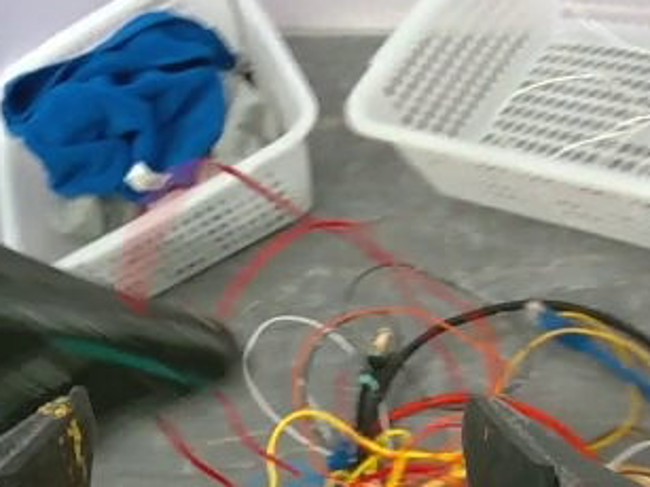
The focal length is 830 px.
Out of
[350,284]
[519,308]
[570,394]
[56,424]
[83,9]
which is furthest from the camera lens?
[83,9]

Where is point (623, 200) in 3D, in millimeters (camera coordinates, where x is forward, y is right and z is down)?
(493, 174, -25)

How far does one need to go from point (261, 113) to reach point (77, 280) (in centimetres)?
50.4

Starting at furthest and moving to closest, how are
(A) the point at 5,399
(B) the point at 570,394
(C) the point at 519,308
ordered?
(C) the point at 519,308
(B) the point at 570,394
(A) the point at 5,399

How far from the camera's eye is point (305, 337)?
60.7 centimetres

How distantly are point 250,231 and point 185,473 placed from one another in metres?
0.201

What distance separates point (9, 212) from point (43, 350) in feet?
1.699

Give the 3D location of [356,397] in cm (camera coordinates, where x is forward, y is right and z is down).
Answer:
(55.9, 2.1, 10.5)

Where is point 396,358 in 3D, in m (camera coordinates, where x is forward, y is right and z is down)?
(0.550, 0.048, 0.077)

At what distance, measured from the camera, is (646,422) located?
474 mm

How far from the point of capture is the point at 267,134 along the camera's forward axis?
694mm

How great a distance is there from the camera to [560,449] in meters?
0.112

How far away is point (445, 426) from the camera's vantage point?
1.706 feet

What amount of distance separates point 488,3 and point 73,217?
0.374 meters

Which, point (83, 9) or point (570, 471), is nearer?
point (570, 471)

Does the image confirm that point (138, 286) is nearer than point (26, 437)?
No

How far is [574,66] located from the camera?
2.234 ft

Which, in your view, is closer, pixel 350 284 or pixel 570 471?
pixel 570 471

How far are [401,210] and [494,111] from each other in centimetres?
11.2

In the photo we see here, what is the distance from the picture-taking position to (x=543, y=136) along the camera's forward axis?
0.644m

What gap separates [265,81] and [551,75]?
0.786 feet

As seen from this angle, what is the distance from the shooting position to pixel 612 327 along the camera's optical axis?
517 millimetres

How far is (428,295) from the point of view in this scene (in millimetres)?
593
